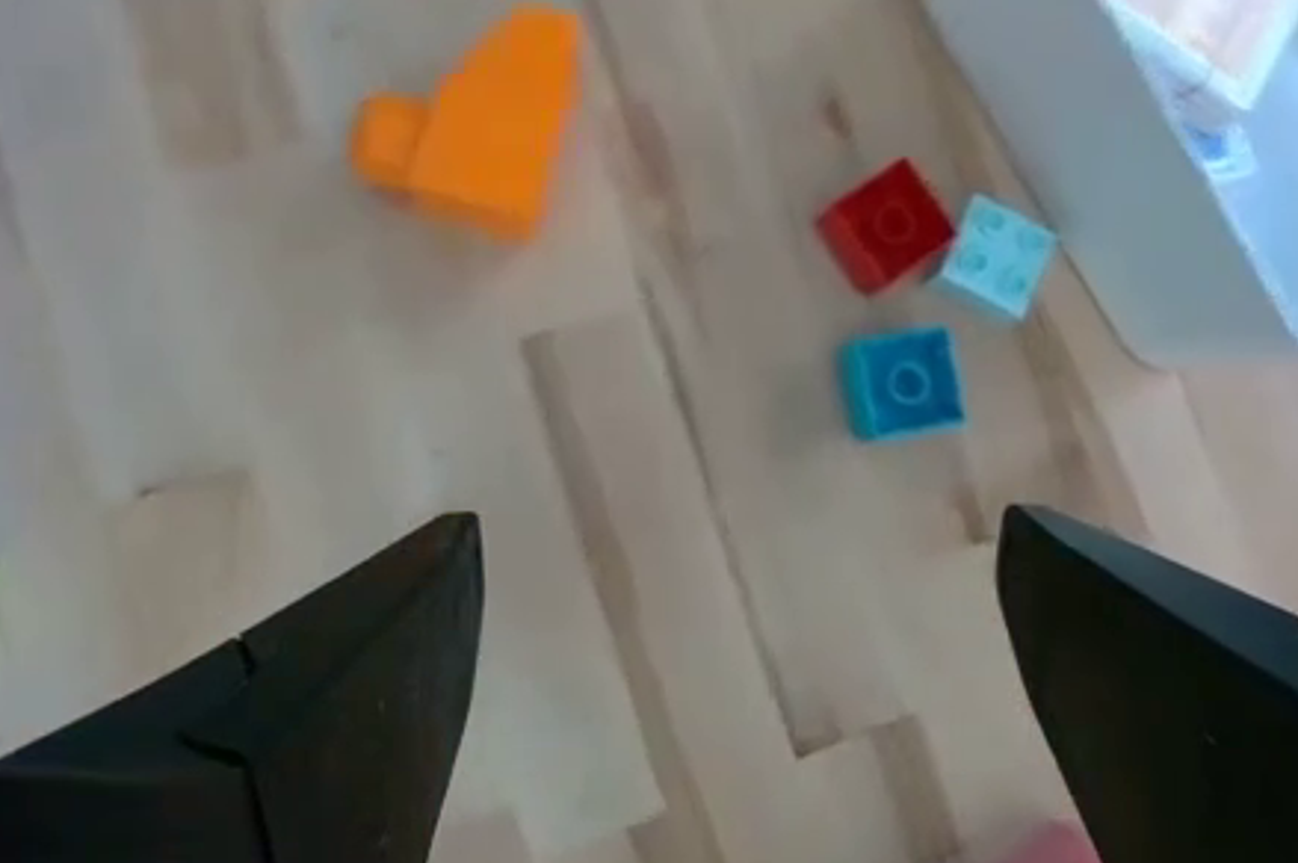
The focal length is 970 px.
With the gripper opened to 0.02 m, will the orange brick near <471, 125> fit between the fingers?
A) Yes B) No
B)

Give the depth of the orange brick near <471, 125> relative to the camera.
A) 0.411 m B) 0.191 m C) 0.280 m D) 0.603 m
C)

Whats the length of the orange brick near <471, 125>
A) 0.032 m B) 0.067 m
B)

